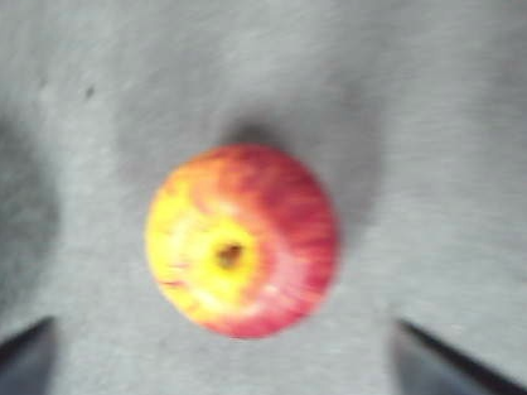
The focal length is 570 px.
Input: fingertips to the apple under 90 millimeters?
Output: yes
